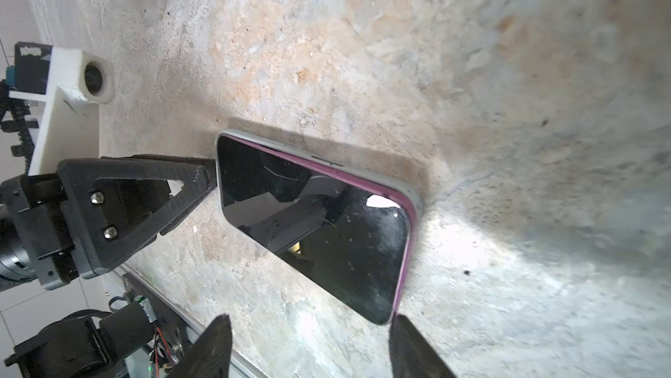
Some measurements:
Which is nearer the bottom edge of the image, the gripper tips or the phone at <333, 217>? the gripper tips
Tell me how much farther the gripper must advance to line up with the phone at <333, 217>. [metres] about 0.057 metres
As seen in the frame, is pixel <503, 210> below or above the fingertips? above
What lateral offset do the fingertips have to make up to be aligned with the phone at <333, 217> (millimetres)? right by 16 millimetres
